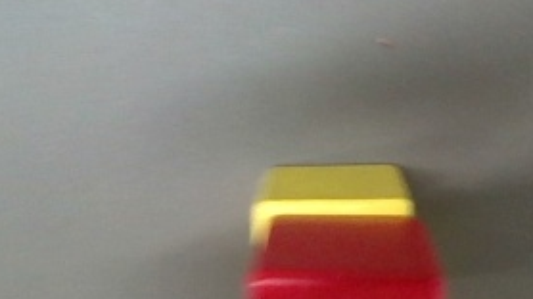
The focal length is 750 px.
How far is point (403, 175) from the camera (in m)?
0.279
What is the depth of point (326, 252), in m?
0.201
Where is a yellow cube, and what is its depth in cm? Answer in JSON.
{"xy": [353, 190], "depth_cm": 25.4}
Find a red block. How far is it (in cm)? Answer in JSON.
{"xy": [344, 288], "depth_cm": 18.1}
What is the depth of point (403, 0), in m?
0.277
